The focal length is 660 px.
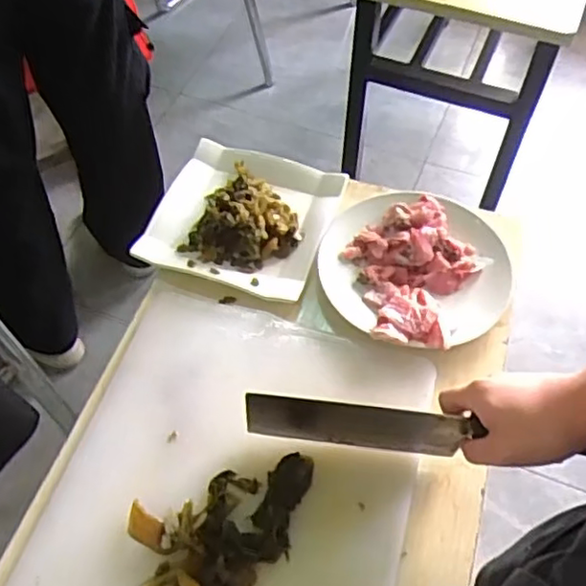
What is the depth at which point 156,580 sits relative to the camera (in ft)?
1.783

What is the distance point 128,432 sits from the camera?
2.097 feet

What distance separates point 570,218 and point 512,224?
0.640 feet

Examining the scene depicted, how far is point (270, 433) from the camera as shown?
0.620 metres

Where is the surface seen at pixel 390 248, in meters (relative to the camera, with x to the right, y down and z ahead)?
(0.110, -0.051, 0.749)

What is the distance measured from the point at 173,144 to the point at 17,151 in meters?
0.969

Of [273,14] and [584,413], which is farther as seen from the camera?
[273,14]

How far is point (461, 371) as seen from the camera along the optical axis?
678 millimetres

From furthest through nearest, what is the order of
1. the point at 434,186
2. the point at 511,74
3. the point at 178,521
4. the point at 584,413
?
the point at 511,74 > the point at 434,186 > the point at 178,521 > the point at 584,413

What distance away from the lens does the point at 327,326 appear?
70.0cm

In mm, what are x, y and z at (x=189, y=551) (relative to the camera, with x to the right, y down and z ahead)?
(-88, 219, 561)

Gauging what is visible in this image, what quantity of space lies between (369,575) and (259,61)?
73.05 inches

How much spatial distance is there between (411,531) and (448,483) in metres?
0.058

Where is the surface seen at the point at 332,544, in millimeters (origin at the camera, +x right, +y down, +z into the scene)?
(35, 220, 580)

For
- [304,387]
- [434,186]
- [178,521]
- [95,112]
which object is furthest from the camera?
[434,186]

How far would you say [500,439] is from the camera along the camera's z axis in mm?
508

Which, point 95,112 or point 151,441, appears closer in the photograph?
point 151,441

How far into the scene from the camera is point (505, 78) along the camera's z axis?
7.172ft

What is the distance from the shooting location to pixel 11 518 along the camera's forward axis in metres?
1.367

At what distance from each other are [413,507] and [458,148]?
1559mm

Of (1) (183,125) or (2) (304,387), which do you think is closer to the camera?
(2) (304,387)

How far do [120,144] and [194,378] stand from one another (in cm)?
78.1

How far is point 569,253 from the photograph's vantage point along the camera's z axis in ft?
7.272
